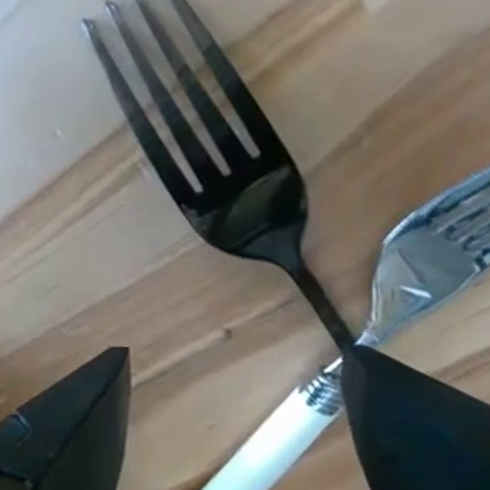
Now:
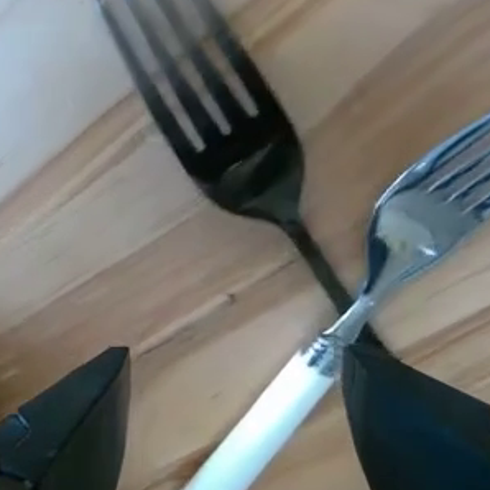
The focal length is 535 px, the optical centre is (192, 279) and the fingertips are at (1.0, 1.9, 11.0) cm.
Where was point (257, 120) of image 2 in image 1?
[257, 160]
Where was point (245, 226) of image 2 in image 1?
[243, 264]
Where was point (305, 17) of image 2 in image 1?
[314, 47]
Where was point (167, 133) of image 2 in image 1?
[159, 171]
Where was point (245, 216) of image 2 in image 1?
[244, 256]
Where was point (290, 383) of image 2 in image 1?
[289, 417]
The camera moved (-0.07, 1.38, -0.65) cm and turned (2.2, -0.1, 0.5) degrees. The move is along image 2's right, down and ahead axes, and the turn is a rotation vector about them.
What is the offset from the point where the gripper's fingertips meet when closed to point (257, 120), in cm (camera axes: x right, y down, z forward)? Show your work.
Match in image 1: (257, 160)
Lens distortion: small
Corrected for the turn = (257, 160) rotated by (-2.2, 0.1, -0.5) degrees = (256, 181)
Shift in y = 181 - 120 = 61 px
Pixels from centre = 181 - 279 = -98 px
Depth = (focal length * move down - pixels from centre * move ahead) / shift = (535 * 1.38 - (-98) * (-0.65)) / 61 = (738.3 - 63.7) / 61 = 674.6 / 61 = 11.1 cm
Right of the camera = (x - centre x) * depth / focal length = (257 - 192) * 11.1 / 535 = 1.3 cm
Down from the camera = (y - centre y) * depth / focal length = (120 - 279) * 11.1 / 535 = -3.3 cm
Offset = (right, down, depth) - fingertips = (1.3, -3.3, 11.1) - (1.0, 1.9, 11.0) = (0.3, -5.2, 0.1) cm
Between the fingers? no
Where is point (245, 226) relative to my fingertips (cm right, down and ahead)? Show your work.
Match in image 1: (243, 264)
Lens distortion: small
Corrected for the turn = (243, 264) rotated by (-2.2, 0.1, -0.5) degrees = (244, 284)
Shift in y = 284 - 226 = 58 px
Pixels from centre = 284 - 279 = 5 px
Depth = (focal length * move down - pixels from centre * move ahead) / shift = (535 * 1.38 - 5 * (-0.65)) / 58 = (738.3 - (-3.25)) / 58 = 741.55 / 58 = 12.8 cm
Right of the camera = (x - centre x) * depth / focal length = (245 - 192) * 12.8 / 535 = 1.3 cm
Down from the camera = (y - centre y) * depth / focal length = (226 - 279) * 12.8 / 535 = -1.3 cm
Offset = (right, down, depth) - fingertips = (1.3, -1.3, 12.8) - (1.0, 1.9, 11.0) = (0.3, -3.2, 1.8) cm
Between the fingers? no
